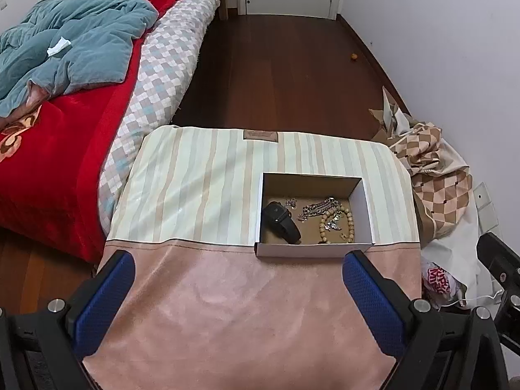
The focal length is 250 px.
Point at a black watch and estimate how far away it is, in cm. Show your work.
Pixel: (277, 218)
Endpoints: (265, 206), (299, 240)
Size in the image = sqrt((299 - 265)^2 + (240 - 206)^2) = 48 px
Actual size ≈ 7.7 cm
Distance from the camera = focal length * actual size / size in the image = 250 * 7.7 / 48 = 40.1 cm
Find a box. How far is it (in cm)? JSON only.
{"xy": [277, 186], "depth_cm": 43.1}
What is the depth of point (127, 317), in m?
0.337
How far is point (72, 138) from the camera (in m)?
0.489
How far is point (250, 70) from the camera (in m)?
1.442
